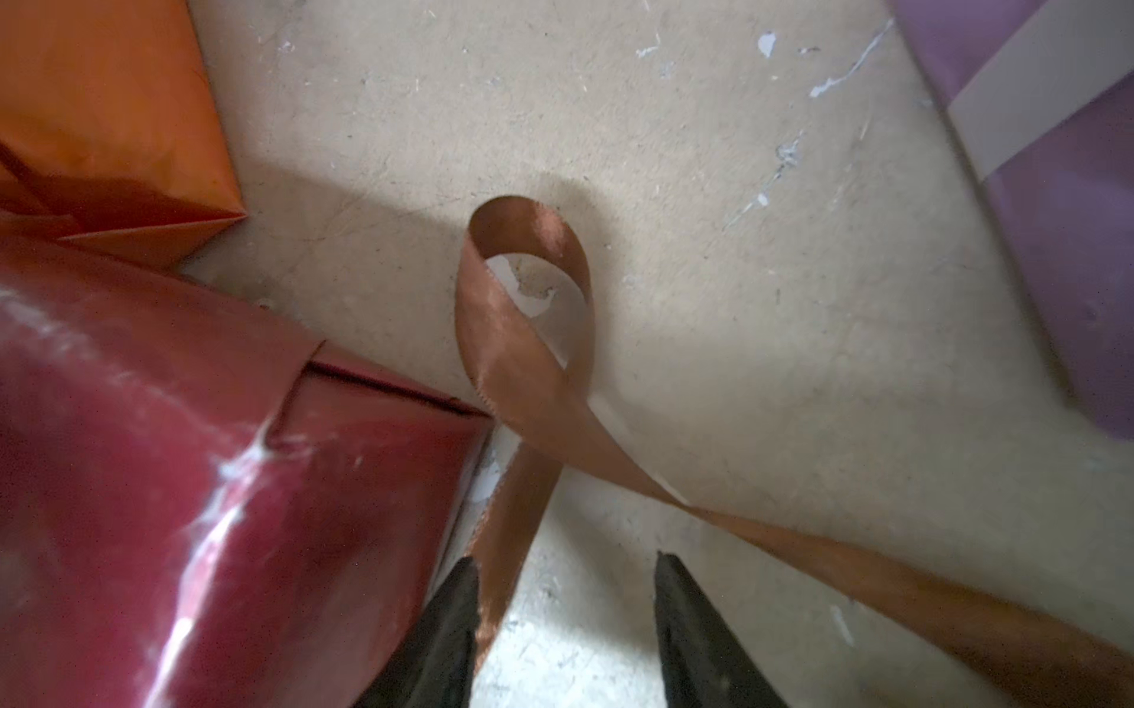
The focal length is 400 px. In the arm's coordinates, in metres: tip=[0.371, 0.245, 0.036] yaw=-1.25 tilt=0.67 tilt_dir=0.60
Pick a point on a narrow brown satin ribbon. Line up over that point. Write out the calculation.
Narrow brown satin ribbon: at (994, 630)
Spot straight below the gripper: (583, 550)
Gap right in the image ≈ 0.098 m
Gap up in the image ≈ -0.010 m
Image right, in the arm's axes = (cos(yaw), sin(yaw)) = (cos(-1.25), sin(-1.25)) = (0.315, -0.949)
Image up, in the arm's axes = (-sin(yaw), cos(yaw)) = (0.949, 0.315)
Move = gap right × image right + gap up × image up = 0.098 × (0.315, -0.949) + (-0.010) × (0.949, 0.315) = (0.021, -0.096) m
Goal = tip + move = (0.371, 0.245) + (0.021, -0.096) = (0.392, 0.149) m
Length of the move = √(0.021² + (-0.096)²) = 0.098 m
Lined up already (within 0.02 m)? 0.098 ≥ 0.02, so no
